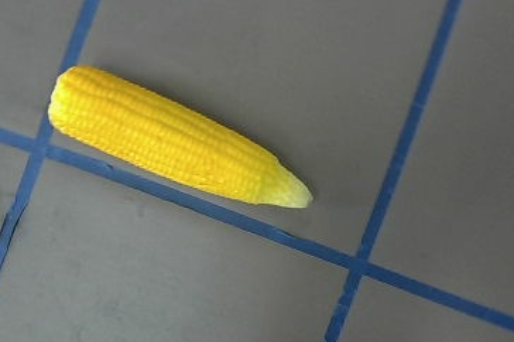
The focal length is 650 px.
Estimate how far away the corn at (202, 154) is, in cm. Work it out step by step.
True size ≈ 18.4 cm
Edge pixels: (53, 89), (309, 201)
Size in pixels = √((309 - 53)² + (201 - 89)²) = 279 px
Distance = focal length · true size / size in pixels = 650 · 18.4 / 279 = 42.9 cm
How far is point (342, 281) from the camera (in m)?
0.47
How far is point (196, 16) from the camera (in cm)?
46.3
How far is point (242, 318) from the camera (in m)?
0.47
